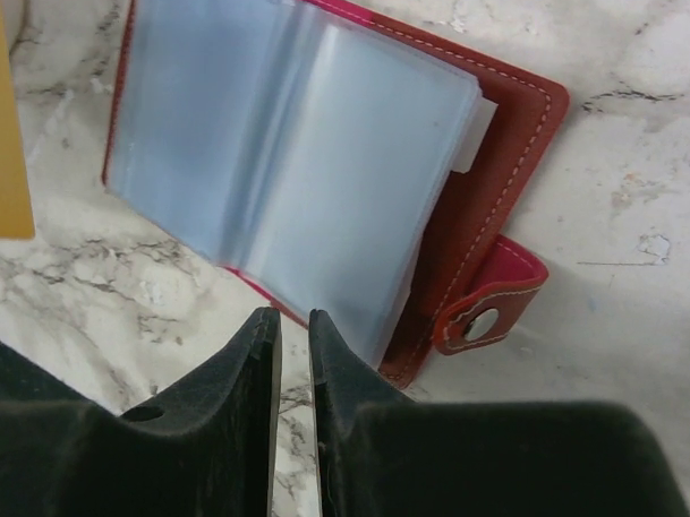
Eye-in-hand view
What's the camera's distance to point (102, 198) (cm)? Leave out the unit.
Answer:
22.3
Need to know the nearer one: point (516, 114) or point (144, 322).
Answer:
point (516, 114)
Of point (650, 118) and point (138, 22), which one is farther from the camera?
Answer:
point (138, 22)
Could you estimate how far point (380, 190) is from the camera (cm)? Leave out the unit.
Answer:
14.0
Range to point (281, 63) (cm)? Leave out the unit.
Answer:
15.1
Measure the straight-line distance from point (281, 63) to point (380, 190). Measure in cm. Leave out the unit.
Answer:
5.2
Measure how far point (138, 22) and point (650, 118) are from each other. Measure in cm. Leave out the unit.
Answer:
16.6
